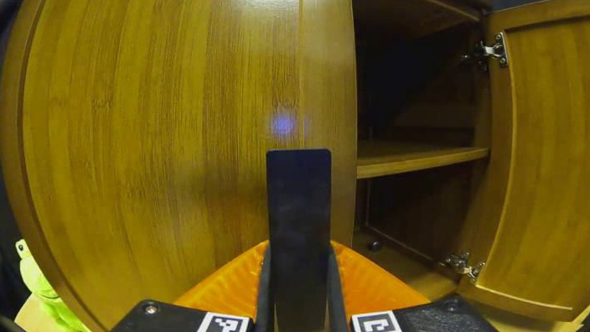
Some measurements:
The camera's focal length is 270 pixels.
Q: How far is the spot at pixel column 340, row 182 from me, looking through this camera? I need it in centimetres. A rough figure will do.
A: roughly 16 cm
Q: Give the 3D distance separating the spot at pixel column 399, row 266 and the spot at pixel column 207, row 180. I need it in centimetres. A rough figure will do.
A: roughly 51 cm
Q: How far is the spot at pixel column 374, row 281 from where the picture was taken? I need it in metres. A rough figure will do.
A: roughly 0.10 m
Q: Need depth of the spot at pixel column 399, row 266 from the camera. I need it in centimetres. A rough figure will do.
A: roughly 51 cm
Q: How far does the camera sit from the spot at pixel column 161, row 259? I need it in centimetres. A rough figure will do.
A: roughly 15 cm
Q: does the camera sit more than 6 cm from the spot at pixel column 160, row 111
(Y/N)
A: Y
